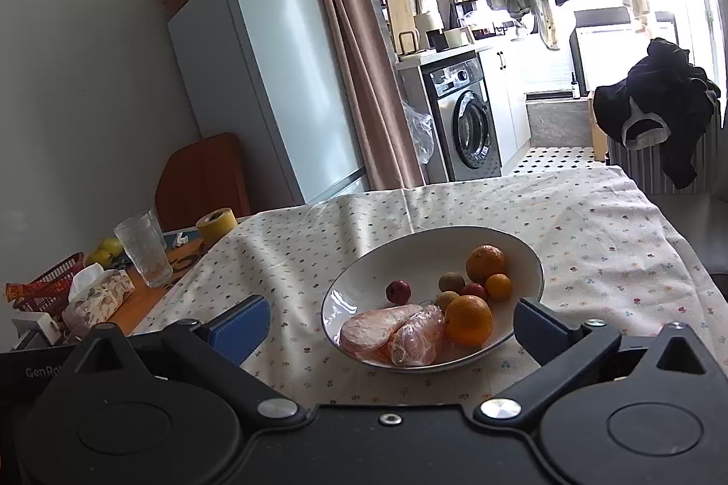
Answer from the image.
i wonder if the orange @ [468, 316] is wider than 2 cm
1: Yes
2: No
1

